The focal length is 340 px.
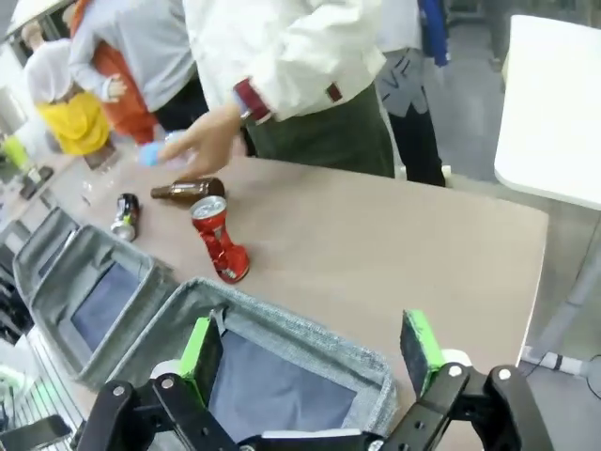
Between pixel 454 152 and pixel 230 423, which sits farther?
pixel 454 152

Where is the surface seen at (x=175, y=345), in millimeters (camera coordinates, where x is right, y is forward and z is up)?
(-170, 421, -153)

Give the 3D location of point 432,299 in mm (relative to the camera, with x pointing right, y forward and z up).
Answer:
(159, 388, -82)

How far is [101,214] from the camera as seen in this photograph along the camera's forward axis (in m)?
0.82

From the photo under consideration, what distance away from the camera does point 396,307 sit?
39.7 centimetres

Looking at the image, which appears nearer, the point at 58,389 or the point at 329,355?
the point at 329,355

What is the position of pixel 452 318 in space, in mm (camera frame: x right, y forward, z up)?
(175, 361, -101)

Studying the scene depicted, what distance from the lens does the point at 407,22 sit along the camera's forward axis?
1.03m

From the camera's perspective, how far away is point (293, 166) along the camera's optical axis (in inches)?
26.32

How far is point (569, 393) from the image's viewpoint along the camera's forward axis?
0.78 metres

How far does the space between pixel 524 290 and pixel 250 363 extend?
1.142 feet

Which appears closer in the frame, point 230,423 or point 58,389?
point 230,423

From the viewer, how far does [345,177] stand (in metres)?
0.60

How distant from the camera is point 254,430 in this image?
33.5cm

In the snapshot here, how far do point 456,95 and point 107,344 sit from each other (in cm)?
242.9

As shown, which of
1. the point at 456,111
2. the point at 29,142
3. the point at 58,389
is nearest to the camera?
the point at 58,389

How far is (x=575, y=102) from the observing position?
548mm

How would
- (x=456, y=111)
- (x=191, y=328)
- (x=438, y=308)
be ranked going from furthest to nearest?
(x=456, y=111) > (x=191, y=328) > (x=438, y=308)

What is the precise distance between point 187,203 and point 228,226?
0.499 feet

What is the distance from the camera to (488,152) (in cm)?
163.0

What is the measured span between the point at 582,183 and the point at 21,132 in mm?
5260

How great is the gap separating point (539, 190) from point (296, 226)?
40.4 cm

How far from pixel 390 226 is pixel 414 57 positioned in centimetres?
96.9
